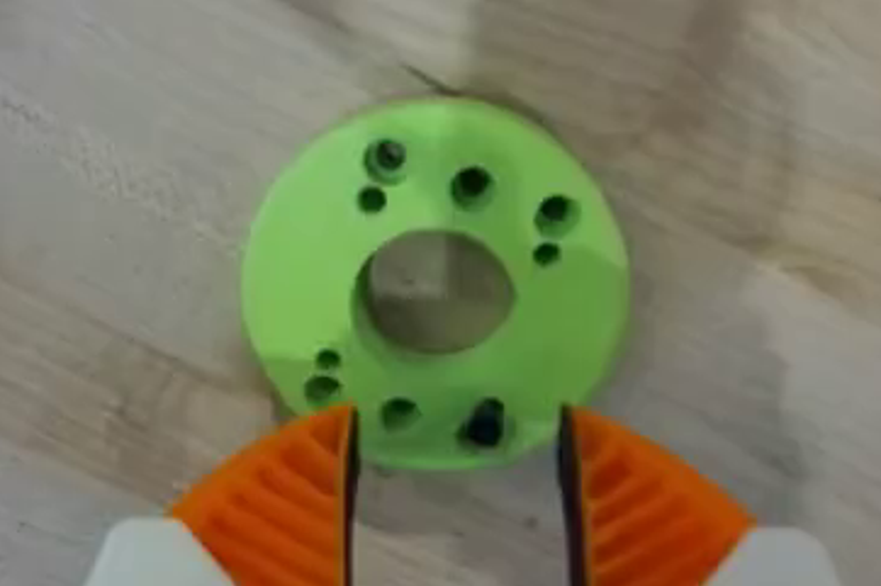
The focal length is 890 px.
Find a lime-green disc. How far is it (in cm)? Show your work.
Location: (431, 166)
Opposite edges: (244, 284), (626, 284)
Apparent size = 626 - 244 = 382 px
Real size ~ 8.6 cm
Depth = focal length * real size / apparent size = 890 * 8.6 / 382 = 20.0 cm
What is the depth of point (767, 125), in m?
0.203
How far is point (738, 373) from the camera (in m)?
0.232
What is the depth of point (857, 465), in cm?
24.4
